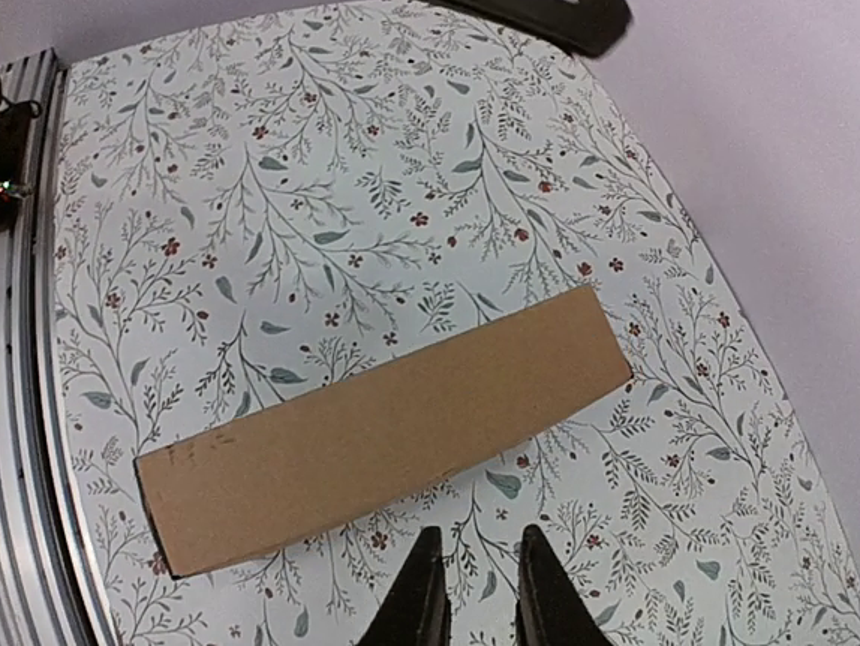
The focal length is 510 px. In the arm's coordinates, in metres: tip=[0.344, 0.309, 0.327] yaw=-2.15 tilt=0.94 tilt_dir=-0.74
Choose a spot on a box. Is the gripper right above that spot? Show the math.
Box: at (277, 477)
Going straight down, the gripper lands at: (394, 539)
Gap right in the image ≈ -0.063 m
Gap up in the image ≈ 0.026 m
Image right, in the arm's axes = (cos(yaw), sin(yaw)) = (cos(-2.15), sin(-2.15)) = (-0.547, -0.837)
Image up, in the arm's axes = (-sin(yaw), cos(yaw)) = (0.837, -0.547)
Move = gap right × image right + gap up × image up = -0.063 × (-0.547, -0.837) + 0.026 × (0.837, -0.547) = (0.056, 0.039) m
New position = tip + move = (0.344, 0.309) + (0.056, 0.039) = (0.400, 0.348) m
Distance to move = √(0.056² + 0.039²) = 0.068 m
Lined up (within 0.02 m)? 0.068 ≥ 0.02, so no
